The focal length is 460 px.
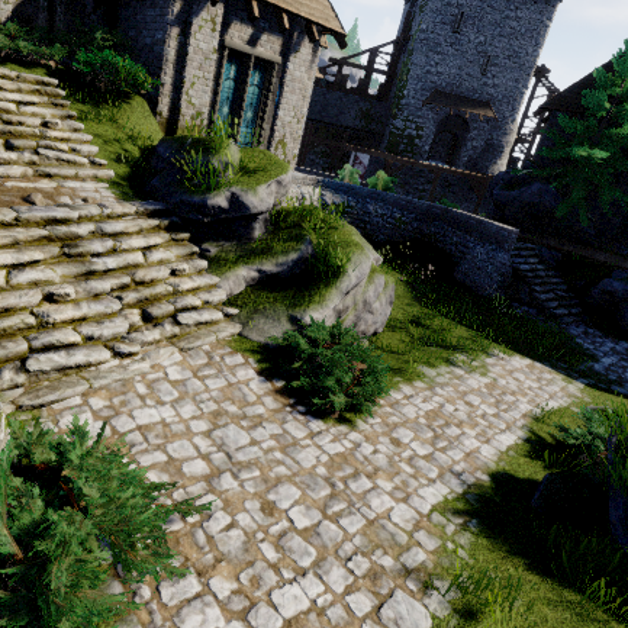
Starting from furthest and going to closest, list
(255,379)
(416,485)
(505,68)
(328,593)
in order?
(505,68), (255,379), (416,485), (328,593)

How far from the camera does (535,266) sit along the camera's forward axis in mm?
18976

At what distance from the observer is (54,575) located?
2.95m

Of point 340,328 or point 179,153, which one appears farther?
point 179,153

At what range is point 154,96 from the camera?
12.2 m

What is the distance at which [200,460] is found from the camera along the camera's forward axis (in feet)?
19.0

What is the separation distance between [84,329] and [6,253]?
1595 millimetres

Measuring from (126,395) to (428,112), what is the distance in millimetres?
38594

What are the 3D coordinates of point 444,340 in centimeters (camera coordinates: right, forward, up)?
(338, 1292, -61)

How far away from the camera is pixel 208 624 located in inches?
161

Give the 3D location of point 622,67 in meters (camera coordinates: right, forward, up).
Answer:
(12.92, 20.18, 10.51)

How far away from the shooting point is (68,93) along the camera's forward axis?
10.1 meters

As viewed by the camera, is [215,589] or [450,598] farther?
[450,598]

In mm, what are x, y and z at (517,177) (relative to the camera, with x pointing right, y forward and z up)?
(9854, 23498, 6835)

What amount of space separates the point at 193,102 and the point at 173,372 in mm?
9168

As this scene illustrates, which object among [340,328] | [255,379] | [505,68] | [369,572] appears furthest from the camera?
[505,68]

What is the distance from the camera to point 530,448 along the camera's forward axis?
8.84 meters

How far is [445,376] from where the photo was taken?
1072cm

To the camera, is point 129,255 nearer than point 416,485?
No

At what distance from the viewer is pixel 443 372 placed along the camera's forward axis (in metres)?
10.9

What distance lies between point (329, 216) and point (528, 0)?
3619 centimetres

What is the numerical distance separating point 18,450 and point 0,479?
1.22 metres

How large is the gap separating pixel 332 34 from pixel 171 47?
623 centimetres
